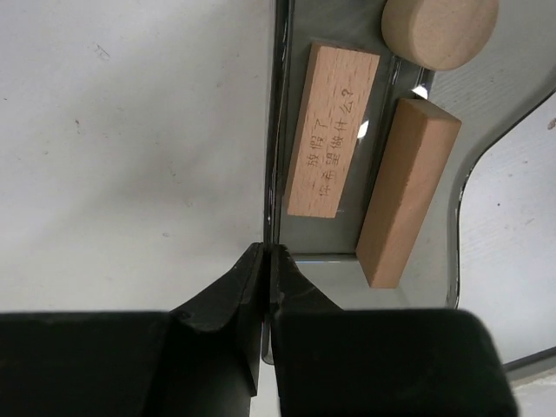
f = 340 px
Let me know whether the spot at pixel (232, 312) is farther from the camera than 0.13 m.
No.
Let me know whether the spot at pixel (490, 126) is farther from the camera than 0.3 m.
No.
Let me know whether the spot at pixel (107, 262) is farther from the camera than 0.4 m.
No.
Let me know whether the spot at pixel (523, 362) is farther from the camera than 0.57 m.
No.
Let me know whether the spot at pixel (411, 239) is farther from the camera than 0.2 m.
No.
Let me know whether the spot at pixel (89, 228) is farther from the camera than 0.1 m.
Yes.
